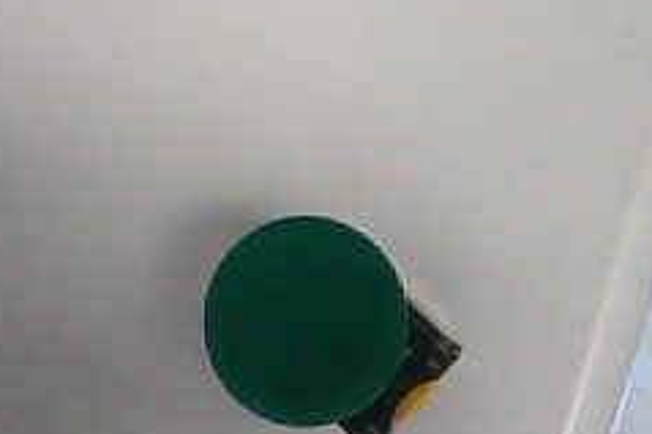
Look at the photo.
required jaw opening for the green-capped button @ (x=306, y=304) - 3.7 cm
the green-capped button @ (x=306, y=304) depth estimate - 24.3 cm
